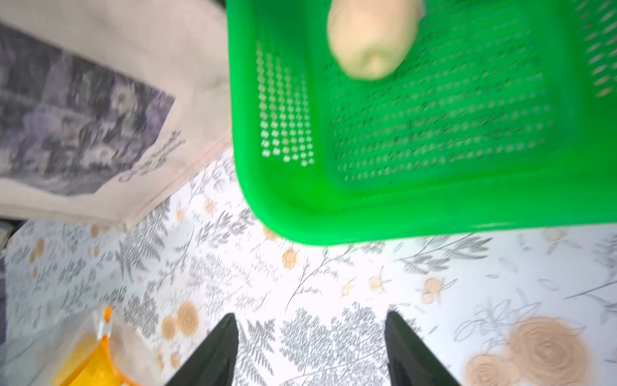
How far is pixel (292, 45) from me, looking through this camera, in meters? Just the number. 0.236
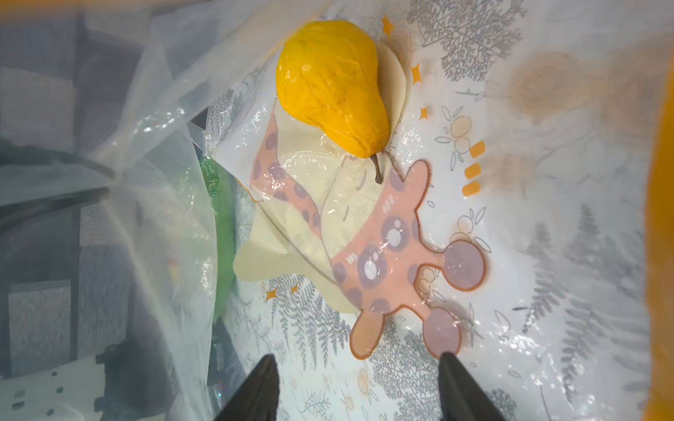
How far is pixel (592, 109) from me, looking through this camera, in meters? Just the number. 0.118
